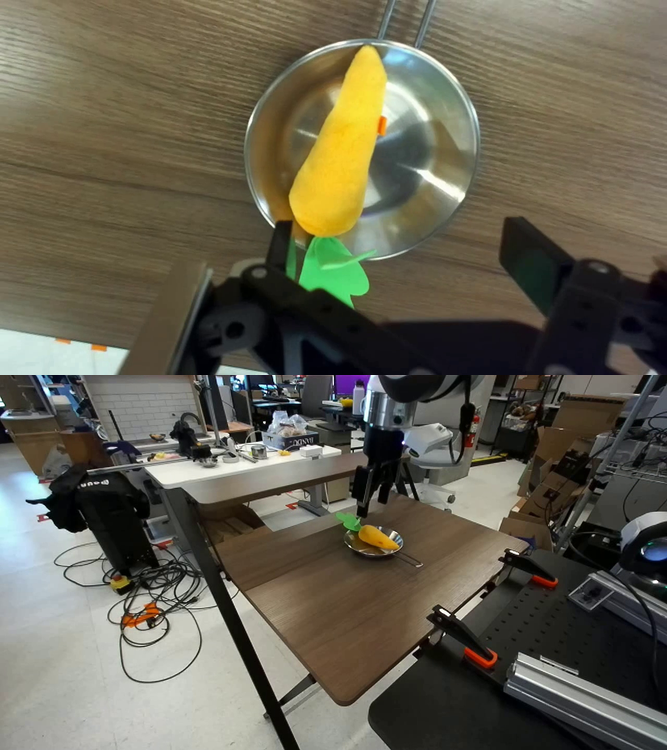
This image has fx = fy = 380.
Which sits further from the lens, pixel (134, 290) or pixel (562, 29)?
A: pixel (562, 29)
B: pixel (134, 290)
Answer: B
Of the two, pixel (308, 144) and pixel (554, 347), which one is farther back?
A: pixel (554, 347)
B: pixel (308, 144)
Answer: B
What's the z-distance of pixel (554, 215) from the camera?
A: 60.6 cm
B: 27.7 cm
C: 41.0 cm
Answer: B
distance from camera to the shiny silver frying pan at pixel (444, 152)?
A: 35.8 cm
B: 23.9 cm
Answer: B
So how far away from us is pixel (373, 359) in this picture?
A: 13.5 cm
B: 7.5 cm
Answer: B
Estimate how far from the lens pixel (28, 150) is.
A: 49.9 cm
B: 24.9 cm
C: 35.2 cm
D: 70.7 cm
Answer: B
